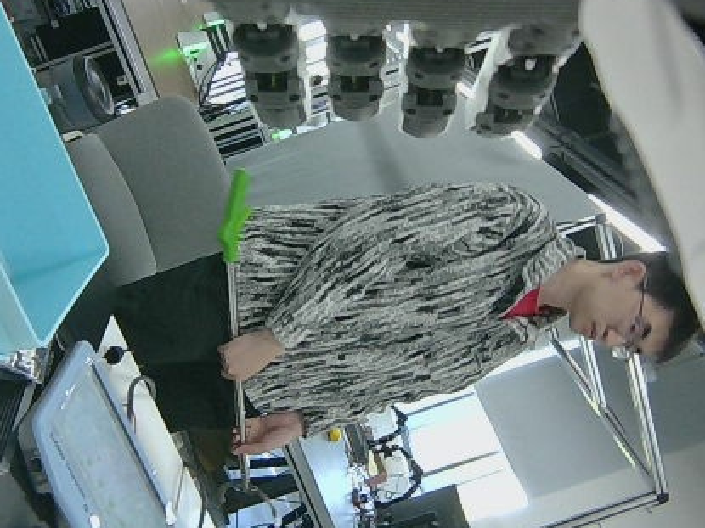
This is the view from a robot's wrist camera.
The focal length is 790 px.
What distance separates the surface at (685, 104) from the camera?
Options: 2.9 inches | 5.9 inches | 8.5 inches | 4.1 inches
2.9 inches
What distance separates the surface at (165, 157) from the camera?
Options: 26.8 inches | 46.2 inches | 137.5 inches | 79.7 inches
79.7 inches
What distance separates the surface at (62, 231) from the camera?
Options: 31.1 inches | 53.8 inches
31.1 inches
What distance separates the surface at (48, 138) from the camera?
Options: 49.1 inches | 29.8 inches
29.8 inches
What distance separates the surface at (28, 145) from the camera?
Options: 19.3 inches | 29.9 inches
29.9 inches
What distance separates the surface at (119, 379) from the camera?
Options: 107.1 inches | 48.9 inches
48.9 inches
